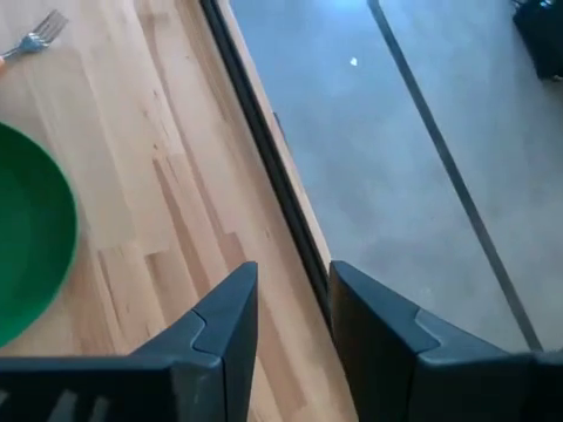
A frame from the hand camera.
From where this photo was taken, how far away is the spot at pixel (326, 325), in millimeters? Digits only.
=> 506
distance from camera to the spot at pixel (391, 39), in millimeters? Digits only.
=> 2156
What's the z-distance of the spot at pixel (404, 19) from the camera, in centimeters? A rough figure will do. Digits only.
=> 225
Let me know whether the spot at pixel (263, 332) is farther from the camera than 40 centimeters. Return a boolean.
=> true
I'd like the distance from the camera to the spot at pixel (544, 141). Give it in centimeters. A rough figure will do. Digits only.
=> 241
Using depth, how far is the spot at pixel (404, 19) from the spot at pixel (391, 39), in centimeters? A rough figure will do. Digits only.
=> 21
